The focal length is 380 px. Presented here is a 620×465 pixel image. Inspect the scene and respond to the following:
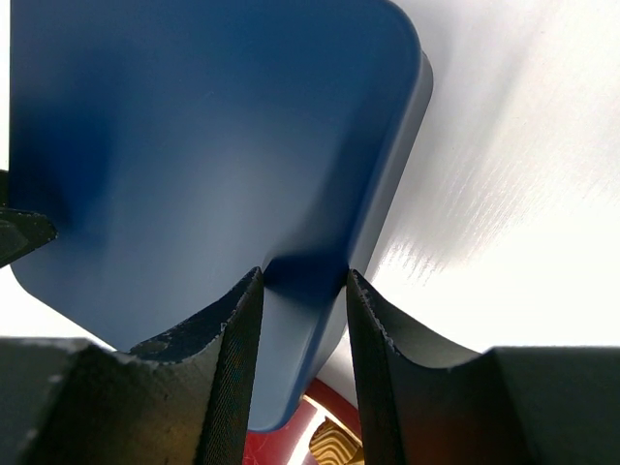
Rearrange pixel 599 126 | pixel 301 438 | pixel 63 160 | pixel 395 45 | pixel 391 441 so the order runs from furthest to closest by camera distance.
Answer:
pixel 301 438
pixel 63 160
pixel 599 126
pixel 395 45
pixel 391 441

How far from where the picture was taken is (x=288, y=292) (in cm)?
14.9

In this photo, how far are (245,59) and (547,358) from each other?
0.440 feet

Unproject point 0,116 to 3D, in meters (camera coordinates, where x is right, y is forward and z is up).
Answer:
(-0.251, 0.304, 0.093)

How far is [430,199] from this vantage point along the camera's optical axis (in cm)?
18.2

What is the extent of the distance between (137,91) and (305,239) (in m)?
0.096

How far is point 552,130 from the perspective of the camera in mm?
155

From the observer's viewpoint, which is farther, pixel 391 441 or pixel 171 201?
pixel 171 201

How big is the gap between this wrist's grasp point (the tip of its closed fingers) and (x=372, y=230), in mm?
36

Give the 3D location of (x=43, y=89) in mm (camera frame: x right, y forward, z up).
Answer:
(-127, 177, 67)

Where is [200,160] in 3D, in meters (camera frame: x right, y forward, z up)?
(-0.045, 0.152, 0.029)

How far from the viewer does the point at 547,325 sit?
0.173 metres

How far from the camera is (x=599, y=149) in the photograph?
0.492ft

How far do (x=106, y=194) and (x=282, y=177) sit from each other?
9.3 centimetres

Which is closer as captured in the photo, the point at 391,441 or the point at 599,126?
the point at 391,441

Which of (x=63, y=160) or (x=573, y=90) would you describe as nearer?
(x=573, y=90)

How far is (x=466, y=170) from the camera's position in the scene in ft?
0.564

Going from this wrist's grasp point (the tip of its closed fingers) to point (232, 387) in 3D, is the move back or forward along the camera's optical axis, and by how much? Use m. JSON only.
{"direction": "back", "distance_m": 0.063}

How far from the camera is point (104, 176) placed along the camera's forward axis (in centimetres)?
17.4

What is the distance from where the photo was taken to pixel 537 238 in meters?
0.167

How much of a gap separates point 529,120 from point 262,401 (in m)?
0.167

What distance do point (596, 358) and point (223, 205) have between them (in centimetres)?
13.5

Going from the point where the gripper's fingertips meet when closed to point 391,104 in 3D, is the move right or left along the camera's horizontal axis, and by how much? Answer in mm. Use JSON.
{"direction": "right", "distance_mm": 28}

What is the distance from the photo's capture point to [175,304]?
175 millimetres

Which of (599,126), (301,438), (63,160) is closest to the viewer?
(599,126)

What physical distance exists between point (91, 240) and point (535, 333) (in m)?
0.220

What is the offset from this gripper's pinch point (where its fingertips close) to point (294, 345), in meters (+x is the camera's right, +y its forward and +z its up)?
(-0.004, 0.004, -0.028)
